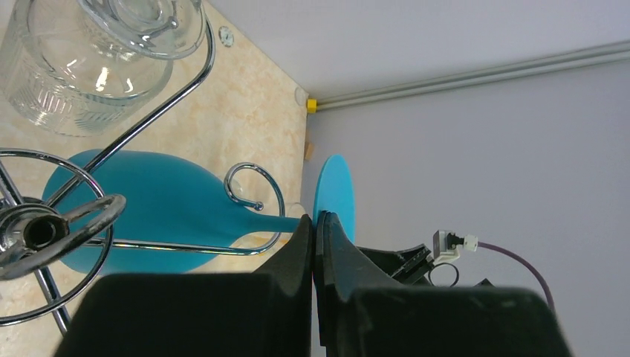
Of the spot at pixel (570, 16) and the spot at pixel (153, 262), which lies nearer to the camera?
spot at pixel (153, 262)
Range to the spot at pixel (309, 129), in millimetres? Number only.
1004
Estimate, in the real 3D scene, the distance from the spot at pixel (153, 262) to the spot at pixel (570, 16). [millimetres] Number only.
793
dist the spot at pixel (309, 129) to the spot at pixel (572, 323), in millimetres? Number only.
781
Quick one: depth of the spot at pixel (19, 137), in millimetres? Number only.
355
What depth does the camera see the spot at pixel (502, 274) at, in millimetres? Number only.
682
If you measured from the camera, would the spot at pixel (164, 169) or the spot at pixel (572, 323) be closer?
spot at pixel (164, 169)
